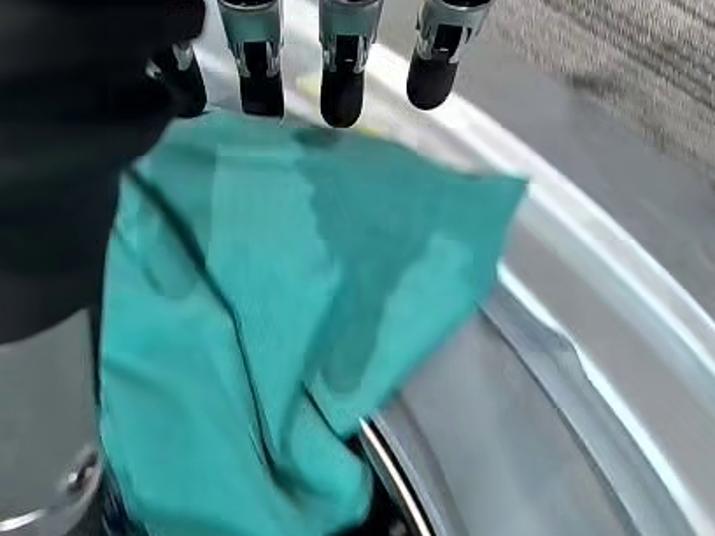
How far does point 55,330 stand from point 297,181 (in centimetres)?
12.3

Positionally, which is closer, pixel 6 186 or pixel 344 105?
pixel 6 186

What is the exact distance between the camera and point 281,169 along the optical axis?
17.9cm

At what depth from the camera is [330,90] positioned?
0.531 feet

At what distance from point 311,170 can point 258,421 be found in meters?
0.080

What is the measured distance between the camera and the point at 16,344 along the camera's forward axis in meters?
0.058

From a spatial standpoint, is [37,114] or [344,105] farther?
[344,105]

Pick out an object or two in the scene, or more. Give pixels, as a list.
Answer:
- teal cloth [283, 319]

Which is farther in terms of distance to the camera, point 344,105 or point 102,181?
point 344,105

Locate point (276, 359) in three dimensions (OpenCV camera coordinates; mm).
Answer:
(-25, 27, 165)

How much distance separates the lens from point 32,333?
0.193 ft

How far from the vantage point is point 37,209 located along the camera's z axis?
0.052 metres

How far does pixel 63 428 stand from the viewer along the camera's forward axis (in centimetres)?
6.8

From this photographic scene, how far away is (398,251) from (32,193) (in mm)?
133

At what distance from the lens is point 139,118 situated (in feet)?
0.189

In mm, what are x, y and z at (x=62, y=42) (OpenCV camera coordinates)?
(-27, -21, 48)

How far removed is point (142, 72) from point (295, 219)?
4.67 inches

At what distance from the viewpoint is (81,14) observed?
0.048 metres
